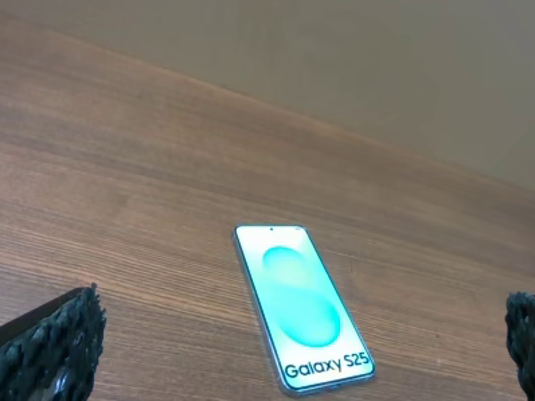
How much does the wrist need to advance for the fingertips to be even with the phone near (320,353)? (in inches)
5.3
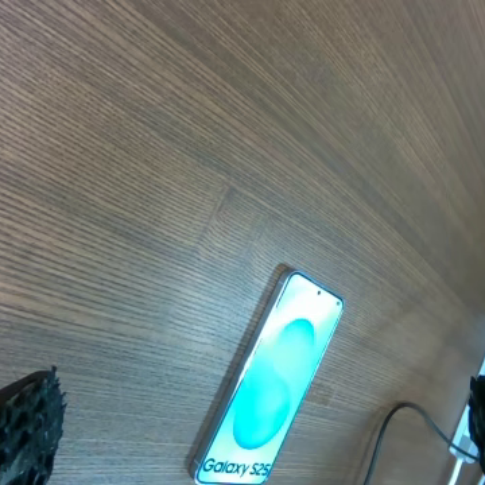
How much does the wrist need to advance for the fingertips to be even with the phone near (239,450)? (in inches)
4.9
